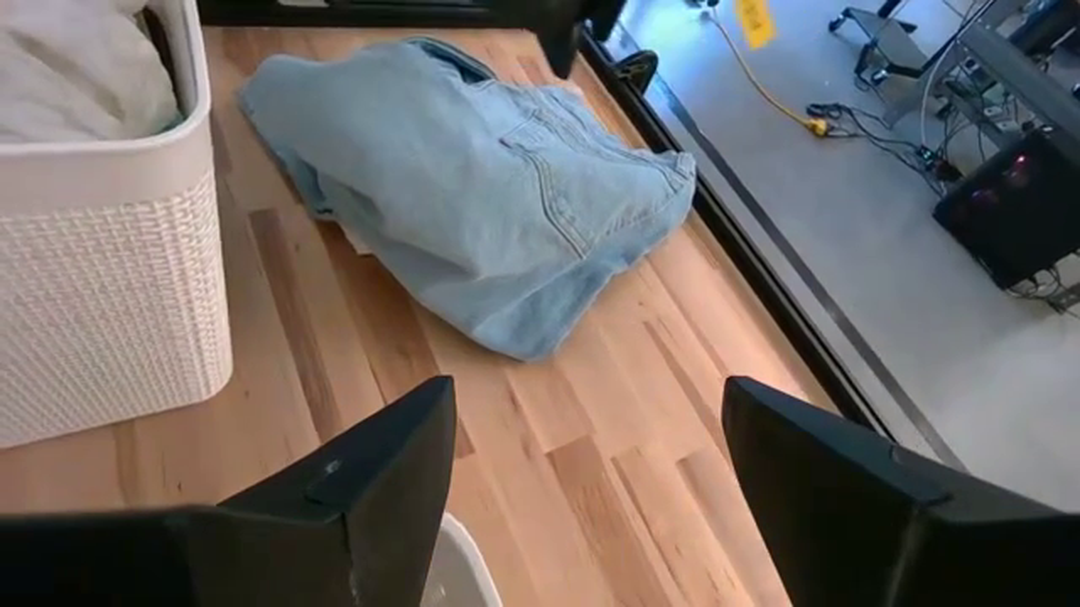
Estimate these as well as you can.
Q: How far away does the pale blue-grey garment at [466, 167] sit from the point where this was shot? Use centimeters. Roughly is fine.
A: 32 centimeters
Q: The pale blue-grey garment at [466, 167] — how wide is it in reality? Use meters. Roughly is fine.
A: 0.29 meters
